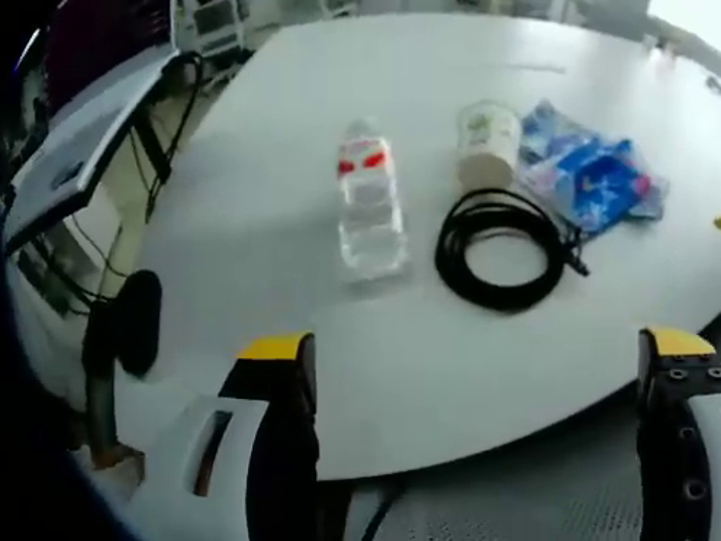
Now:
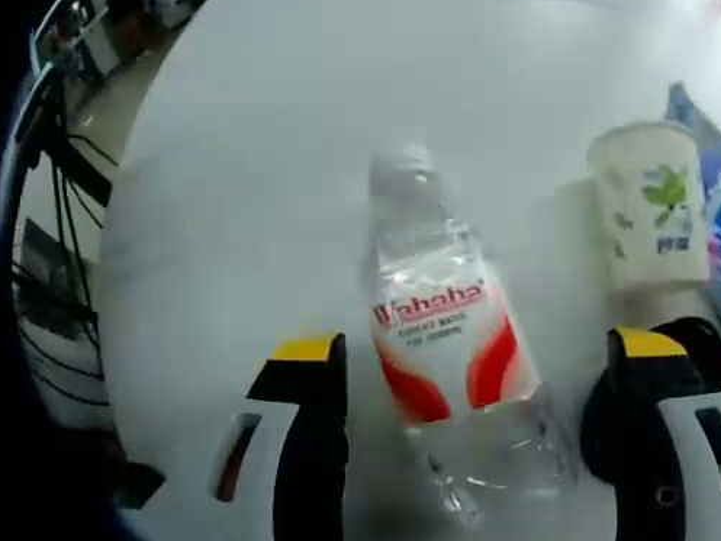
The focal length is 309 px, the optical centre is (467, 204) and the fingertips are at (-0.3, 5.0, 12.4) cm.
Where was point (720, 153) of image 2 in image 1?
[577, 134]
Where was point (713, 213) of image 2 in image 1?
[555, 161]
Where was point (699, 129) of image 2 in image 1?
[562, 123]
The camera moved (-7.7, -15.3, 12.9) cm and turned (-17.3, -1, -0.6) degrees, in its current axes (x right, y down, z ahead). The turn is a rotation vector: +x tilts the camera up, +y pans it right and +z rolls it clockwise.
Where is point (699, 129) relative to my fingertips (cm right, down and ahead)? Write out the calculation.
Same point in image 1: (562, 123)
Lens distortion: too large to triangulate
Estimated depth ≈ 21.9 cm
Right of the camera ≈ 21.4 cm
Down from the camera ≈ -6.9 cm
Offset = (right, down, depth) - fingertips = (21.4, -6.9, 21.9) - (-0.3, 5.0, 12.4) = (21.7, -11.9, 9.5) cm
Between the fingers? no
